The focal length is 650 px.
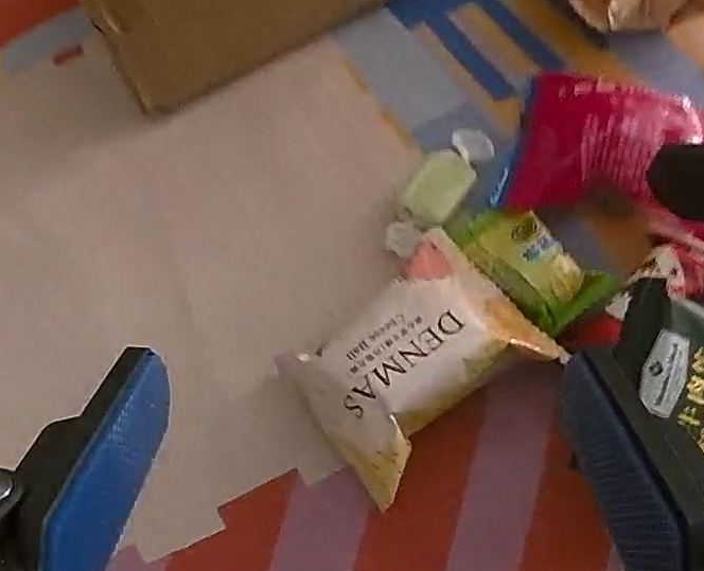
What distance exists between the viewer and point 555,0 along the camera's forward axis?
227 mm

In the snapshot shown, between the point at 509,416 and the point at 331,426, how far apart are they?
0.05 meters

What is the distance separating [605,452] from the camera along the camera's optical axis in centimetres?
9.3

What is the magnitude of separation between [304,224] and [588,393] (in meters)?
0.12

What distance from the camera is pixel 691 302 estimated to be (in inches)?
5.99

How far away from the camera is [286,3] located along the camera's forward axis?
0.20 meters

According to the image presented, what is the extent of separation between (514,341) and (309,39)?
0.441ft

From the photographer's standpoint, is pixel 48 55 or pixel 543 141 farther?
pixel 48 55

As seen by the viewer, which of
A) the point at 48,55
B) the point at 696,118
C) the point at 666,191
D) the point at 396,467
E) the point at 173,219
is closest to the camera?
the point at 666,191

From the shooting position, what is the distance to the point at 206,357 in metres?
0.18

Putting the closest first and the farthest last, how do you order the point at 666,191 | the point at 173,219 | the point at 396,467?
the point at 666,191 → the point at 396,467 → the point at 173,219

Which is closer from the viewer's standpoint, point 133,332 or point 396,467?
point 396,467

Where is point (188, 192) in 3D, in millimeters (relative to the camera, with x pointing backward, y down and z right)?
(-206, -29, -53)

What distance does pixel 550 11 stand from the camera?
0.738ft

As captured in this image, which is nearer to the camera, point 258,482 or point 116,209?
point 258,482

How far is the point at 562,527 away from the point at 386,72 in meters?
0.16

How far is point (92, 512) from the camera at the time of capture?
83 mm

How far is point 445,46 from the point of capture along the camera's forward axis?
0.727 feet

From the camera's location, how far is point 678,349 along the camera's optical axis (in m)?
0.14

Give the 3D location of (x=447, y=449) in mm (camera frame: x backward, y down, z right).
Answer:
(-169, 44, 25)

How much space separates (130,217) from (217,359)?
0.06 metres

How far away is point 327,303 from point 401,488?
57mm

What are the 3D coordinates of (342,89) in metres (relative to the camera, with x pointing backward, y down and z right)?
(-0.217, -0.067, -0.003)
